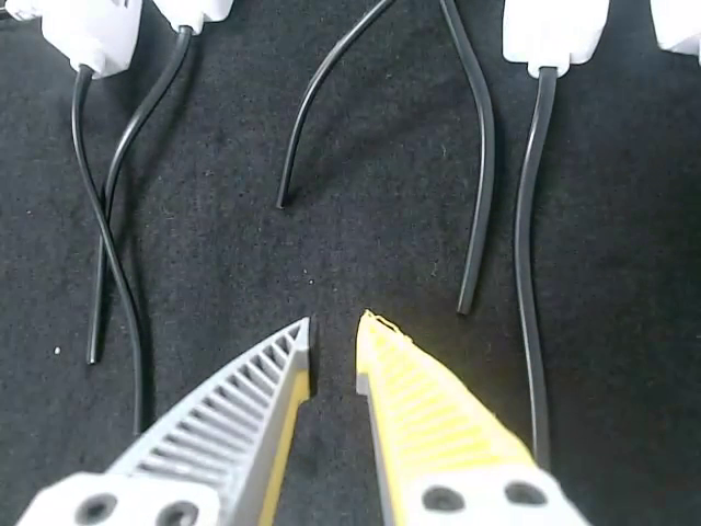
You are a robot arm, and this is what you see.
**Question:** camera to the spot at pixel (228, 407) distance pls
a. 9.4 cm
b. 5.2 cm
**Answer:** a.

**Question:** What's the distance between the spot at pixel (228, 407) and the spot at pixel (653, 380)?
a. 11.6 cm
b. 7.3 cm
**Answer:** a.

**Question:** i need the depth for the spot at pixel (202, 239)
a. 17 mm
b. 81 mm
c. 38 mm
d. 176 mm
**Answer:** d.

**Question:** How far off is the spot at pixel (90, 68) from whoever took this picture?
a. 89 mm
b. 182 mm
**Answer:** b.

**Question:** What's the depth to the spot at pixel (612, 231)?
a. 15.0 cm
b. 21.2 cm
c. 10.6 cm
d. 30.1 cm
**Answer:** a.

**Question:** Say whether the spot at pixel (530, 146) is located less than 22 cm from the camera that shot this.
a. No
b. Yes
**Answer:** b.

